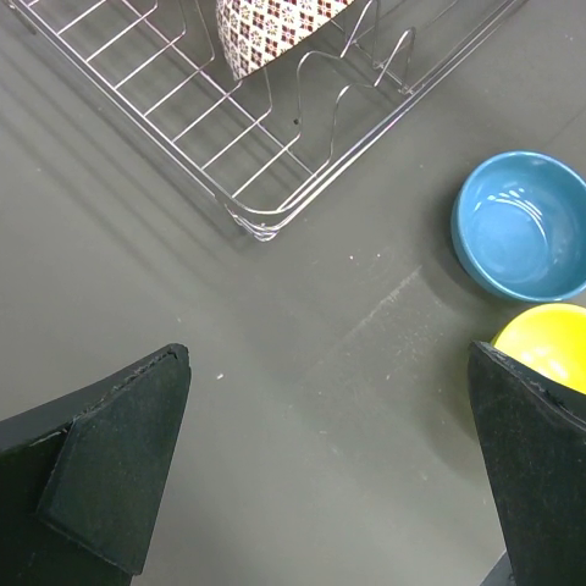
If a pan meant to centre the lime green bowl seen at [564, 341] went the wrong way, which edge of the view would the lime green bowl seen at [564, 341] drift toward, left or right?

right

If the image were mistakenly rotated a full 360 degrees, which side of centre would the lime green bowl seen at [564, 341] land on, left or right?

right

